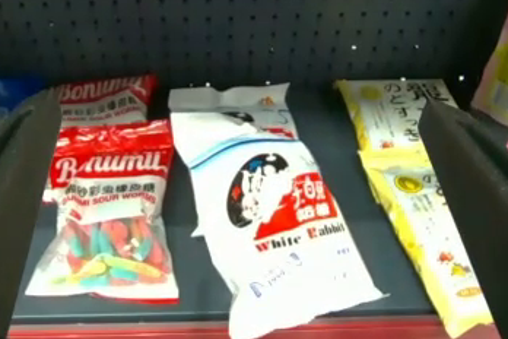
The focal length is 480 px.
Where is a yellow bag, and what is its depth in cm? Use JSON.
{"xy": [402, 177], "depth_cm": 47.8}
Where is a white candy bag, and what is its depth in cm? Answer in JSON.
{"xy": [288, 263], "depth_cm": 39.2}
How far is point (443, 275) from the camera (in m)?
0.408
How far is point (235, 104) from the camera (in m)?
0.555
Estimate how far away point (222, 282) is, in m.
0.421
